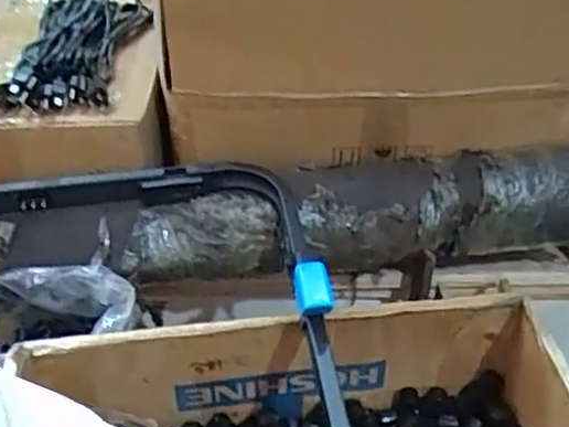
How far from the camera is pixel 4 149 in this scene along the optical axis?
86.4 cm

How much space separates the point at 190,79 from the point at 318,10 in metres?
0.196

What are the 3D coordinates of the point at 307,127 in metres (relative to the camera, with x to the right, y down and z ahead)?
(0.028, -0.107, 0.877)

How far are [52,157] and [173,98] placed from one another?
168mm

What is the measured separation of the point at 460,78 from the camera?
0.835 meters

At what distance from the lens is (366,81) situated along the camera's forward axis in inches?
33.40

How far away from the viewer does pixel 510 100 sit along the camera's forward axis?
0.848 metres

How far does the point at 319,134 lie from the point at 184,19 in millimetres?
212

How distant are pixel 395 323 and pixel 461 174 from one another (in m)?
0.263

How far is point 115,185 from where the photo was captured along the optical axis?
806 millimetres

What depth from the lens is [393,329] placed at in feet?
2.361

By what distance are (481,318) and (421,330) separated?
0.062 meters

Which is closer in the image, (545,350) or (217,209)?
(545,350)

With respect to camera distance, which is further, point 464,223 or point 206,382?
point 464,223

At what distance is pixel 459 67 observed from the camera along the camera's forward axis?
0.838 meters

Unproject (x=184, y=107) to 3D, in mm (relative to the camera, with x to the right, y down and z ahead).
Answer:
(-122, -129, 864)

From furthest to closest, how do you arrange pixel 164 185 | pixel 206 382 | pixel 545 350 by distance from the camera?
pixel 164 185, pixel 206 382, pixel 545 350

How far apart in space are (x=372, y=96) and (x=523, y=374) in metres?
0.358

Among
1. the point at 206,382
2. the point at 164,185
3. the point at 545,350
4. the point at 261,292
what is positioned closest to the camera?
the point at 545,350

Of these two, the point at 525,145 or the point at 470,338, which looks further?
the point at 525,145

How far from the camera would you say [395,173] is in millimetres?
866

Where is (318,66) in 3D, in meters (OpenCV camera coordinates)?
(0.041, -0.177, 0.851)

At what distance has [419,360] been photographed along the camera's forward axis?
757 millimetres
